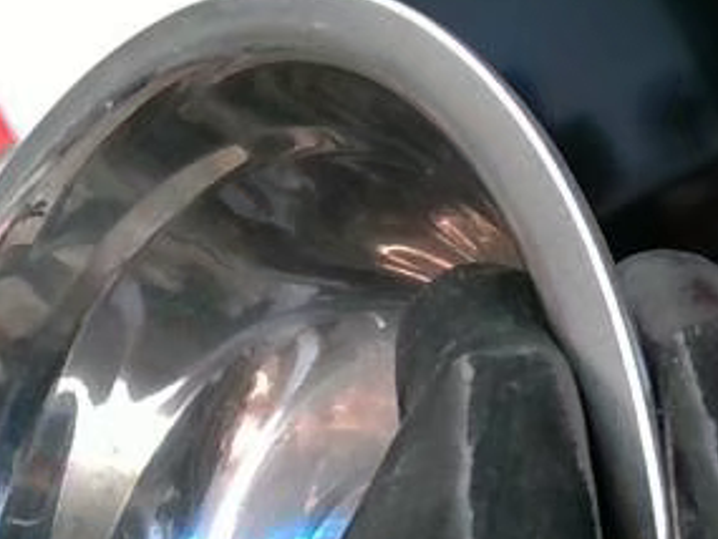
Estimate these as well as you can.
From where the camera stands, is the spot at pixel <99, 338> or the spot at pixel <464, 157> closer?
That would be the spot at pixel <464, 157>.
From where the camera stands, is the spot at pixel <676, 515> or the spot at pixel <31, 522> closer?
That would be the spot at pixel <676, 515>.
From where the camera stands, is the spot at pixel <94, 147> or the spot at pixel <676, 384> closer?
That would be the spot at pixel <676, 384>.
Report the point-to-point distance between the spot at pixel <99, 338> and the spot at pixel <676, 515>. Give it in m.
0.126 metres
